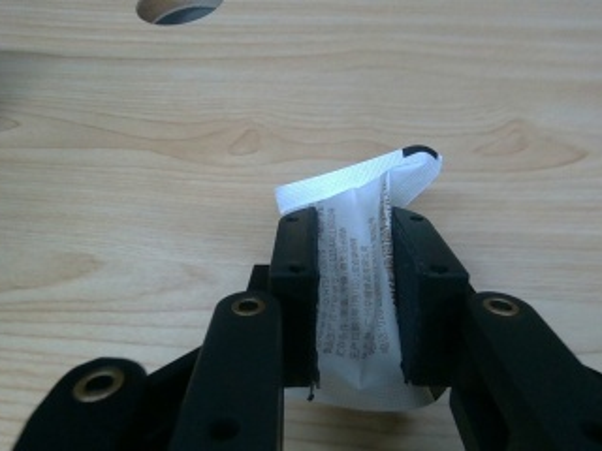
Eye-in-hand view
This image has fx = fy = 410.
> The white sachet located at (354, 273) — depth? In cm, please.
Somewhere near 8.5 cm.
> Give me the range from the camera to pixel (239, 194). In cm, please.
Roughly 14.9 cm.
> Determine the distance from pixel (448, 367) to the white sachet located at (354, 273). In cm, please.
The distance is about 2.5 cm.
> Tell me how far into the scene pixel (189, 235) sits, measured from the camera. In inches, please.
5.5 in.
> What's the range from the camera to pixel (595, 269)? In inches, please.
4.8 in or so.
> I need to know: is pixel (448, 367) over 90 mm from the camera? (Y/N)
N
